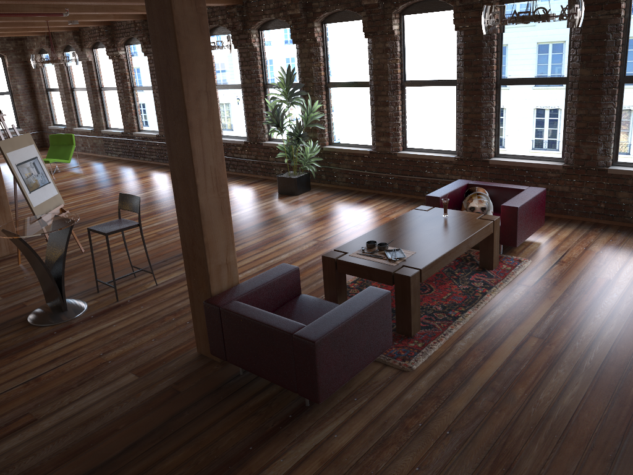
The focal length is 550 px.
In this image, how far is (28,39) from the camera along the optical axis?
49.6ft

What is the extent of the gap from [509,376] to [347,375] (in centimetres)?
117

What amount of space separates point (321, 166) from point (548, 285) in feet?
15.6

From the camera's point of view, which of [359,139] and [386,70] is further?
[359,139]

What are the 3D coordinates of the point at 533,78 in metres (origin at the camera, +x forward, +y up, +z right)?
(6.99, 1.71, 2.77)

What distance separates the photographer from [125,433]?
3548mm

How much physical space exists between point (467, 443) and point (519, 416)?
44 centimetres

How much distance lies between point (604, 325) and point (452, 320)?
120cm

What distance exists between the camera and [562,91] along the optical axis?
6797 millimetres

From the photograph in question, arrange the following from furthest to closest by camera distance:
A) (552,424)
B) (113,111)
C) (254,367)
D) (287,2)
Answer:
(113,111)
(287,2)
(254,367)
(552,424)

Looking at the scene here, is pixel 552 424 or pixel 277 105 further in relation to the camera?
pixel 277 105

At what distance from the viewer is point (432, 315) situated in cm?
474

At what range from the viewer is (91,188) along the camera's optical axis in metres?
10.7

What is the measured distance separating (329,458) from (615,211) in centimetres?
511

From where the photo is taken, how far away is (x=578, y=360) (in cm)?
398

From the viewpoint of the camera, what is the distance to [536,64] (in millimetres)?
6930

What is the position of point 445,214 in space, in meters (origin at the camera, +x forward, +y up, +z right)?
(5.62, -0.03, 1.32)

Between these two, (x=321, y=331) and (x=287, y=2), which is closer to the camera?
(x=321, y=331)

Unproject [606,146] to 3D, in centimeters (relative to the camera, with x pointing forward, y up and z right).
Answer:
(653, 78, 346)

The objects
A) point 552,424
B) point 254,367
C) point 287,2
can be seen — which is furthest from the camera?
point 287,2

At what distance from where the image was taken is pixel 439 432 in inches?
132

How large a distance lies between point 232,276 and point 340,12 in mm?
5724

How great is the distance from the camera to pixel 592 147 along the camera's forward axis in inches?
259
